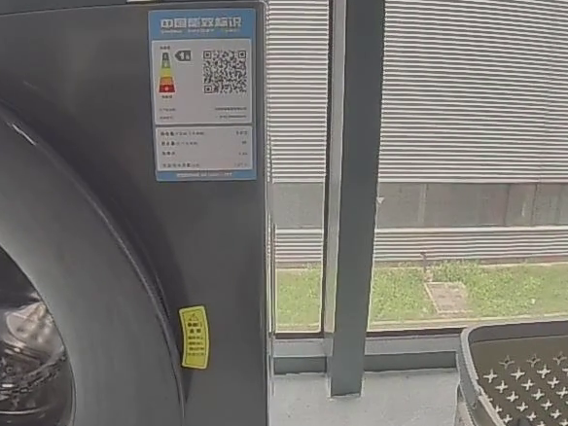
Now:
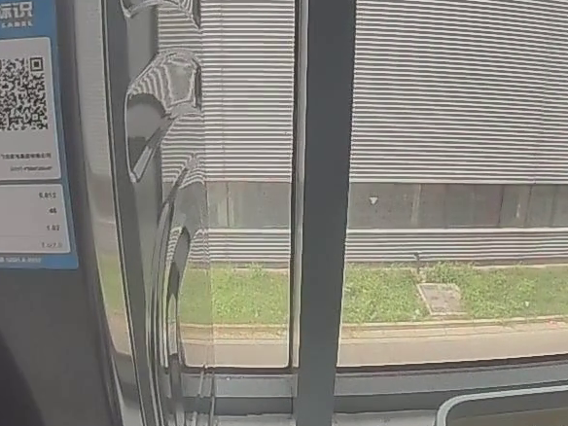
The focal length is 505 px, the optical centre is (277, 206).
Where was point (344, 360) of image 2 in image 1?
[372, 328]
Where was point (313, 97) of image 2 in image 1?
[349, 91]
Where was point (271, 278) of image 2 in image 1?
[307, 250]
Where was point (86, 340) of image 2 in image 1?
[253, 229]
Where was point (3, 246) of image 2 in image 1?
[207, 166]
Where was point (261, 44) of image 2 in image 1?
[300, 47]
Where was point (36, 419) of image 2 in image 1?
[207, 292]
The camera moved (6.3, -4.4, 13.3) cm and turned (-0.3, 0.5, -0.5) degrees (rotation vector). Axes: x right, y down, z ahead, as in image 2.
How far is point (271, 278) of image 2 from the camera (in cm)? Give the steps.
In image 1: (307, 250)
Lens distortion: small
With the camera's turn undone = (307, 250) rotated by (0.3, -0.5, 0.5) degrees = (302, 248)
Shift in x = 302 − 271 = 31 px
Pixels from centre = 302 − 277 = 25 px
Depth = (focal length × move right − pixels from centre × move ahead) ÷ shift = (505 × 6.3 − 25 × 13.3) ÷ 31 = (3181.5 − 332.5) ÷ 31 = 2849 ÷ 31 = 91.9 cm
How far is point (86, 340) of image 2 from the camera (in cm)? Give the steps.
In image 1: (253, 229)
Lens distortion: too large to triangulate
Depth by eye ≈ 20.4 cm
